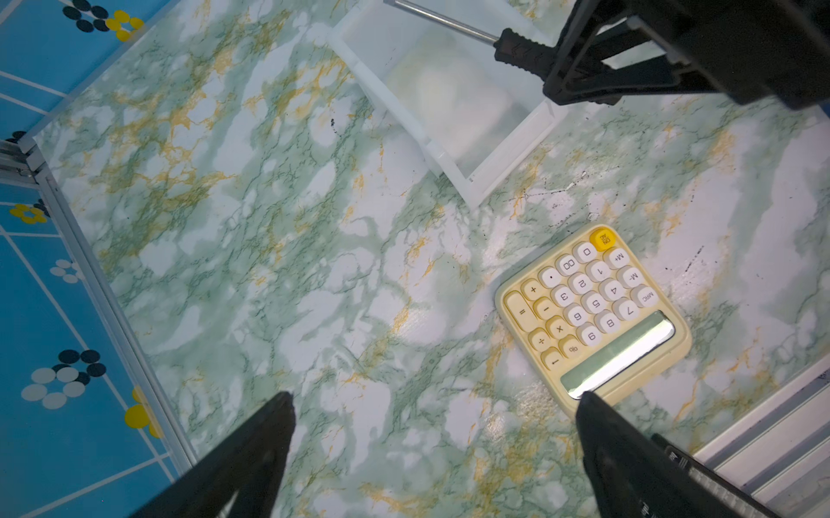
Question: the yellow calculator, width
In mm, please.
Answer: 126

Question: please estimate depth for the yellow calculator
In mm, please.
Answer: 259

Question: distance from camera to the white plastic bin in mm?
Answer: 304

